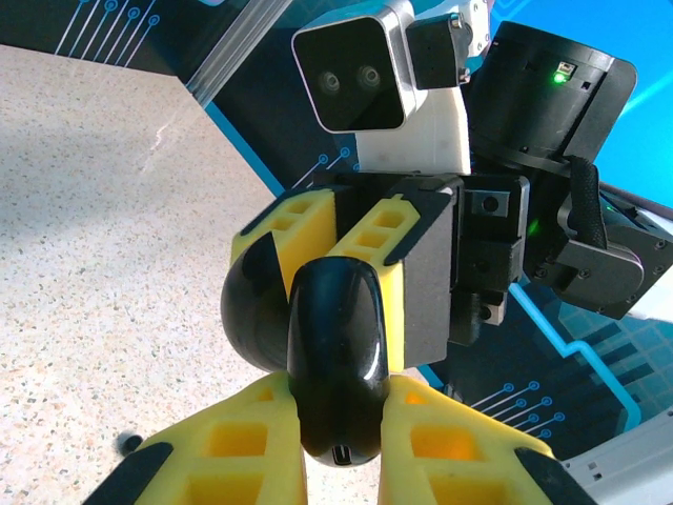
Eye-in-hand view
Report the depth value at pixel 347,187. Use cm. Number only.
17.0
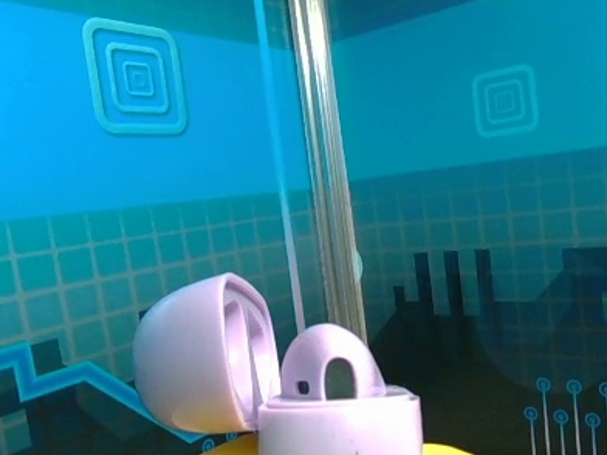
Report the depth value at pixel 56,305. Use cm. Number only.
56.0
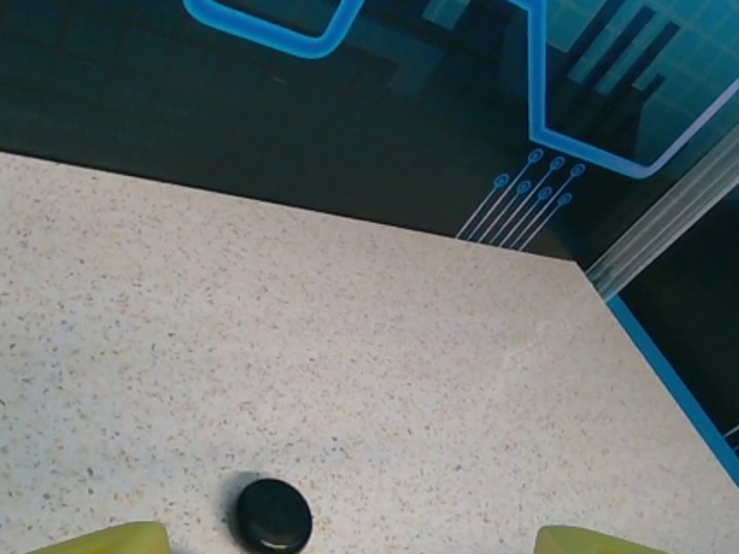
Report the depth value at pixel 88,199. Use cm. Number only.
50.4
